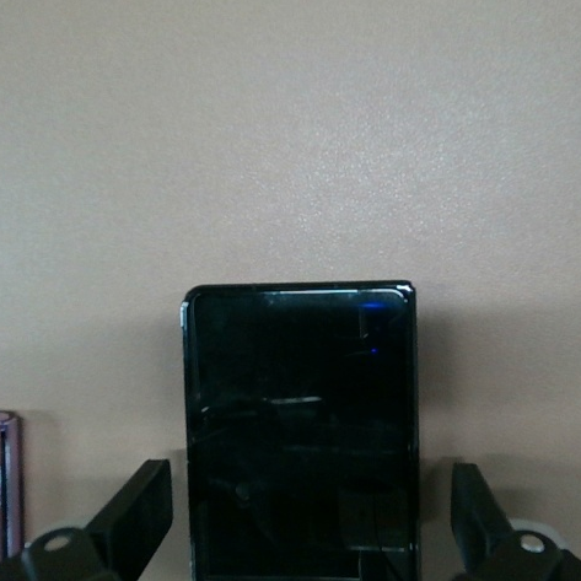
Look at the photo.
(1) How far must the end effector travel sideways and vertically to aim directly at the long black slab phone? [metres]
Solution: 0.002 m left, 0.031 m up.
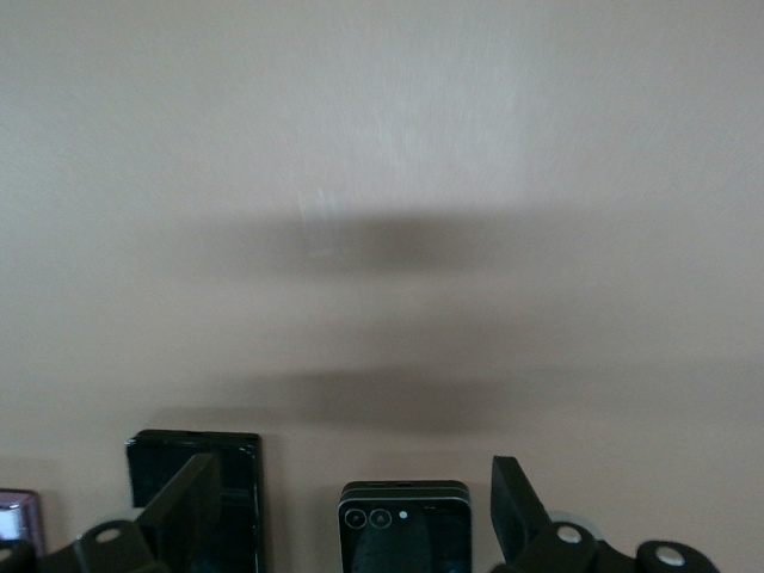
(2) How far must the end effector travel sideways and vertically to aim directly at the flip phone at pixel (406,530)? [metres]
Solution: 0.021 m right, 0.069 m down.
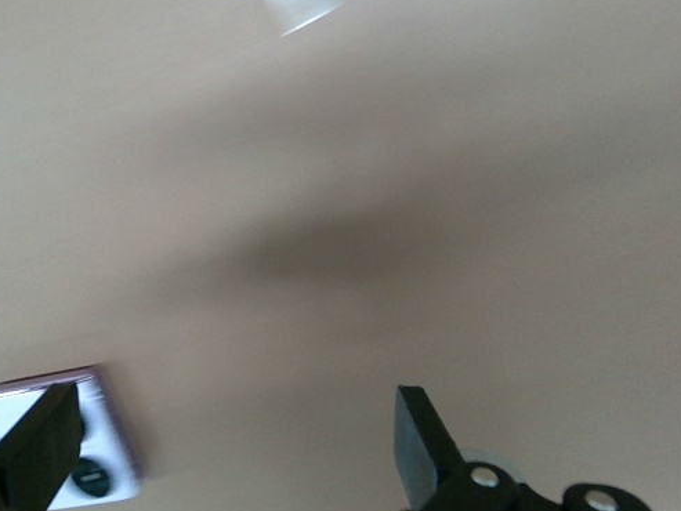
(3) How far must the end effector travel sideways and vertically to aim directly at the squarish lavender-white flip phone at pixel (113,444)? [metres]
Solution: 0.083 m left, 0.097 m down.
